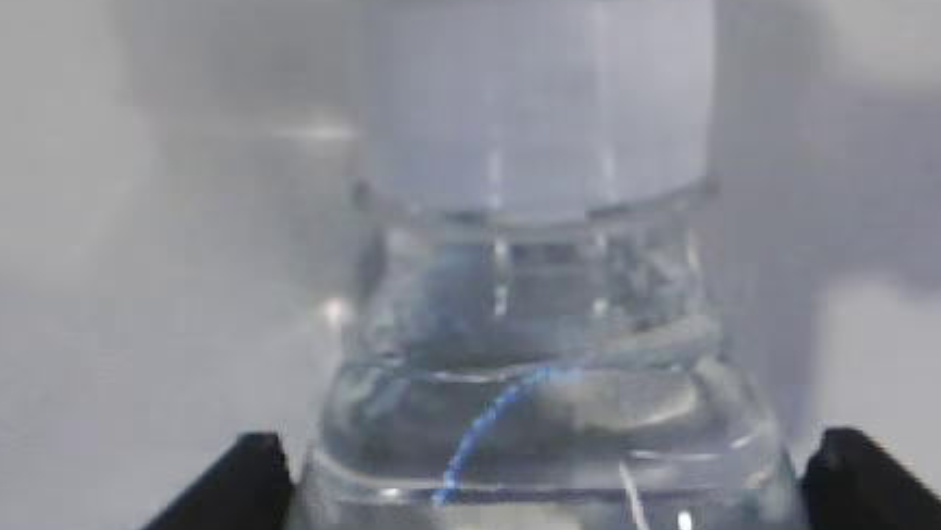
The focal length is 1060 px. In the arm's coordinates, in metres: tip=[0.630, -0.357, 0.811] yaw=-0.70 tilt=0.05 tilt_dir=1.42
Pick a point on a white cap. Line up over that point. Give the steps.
White cap: pixel (533, 85)
Where the gripper would land: (544, 462)
Offset right in the image ~ -0.001 m
Offset up in the image ~ 0.041 m
Image right, in the arm's axes = (cos(yaw), sin(yaw)) = (cos(-0.70), sin(-0.70)) = (0.765, -0.644)
Image up, in the arm's axes = (-sin(yaw), cos(yaw)) = (0.644, 0.765)
Move = offset right * image right + offset up * image up = -0.001 * (0.765, -0.644) + 0.041 * (0.644, 0.765) = (0.026, 0.032) m
Goal = tip + move = (0.630, -0.357) + (0.026, 0.032) = (0.656, -0.325) m
Length of the move = sqrt(0.026**2 + 0.032**2) = 0.041 m
Lined up to begin with (within 0.02 m)? 0.041 >= 0.02, so no
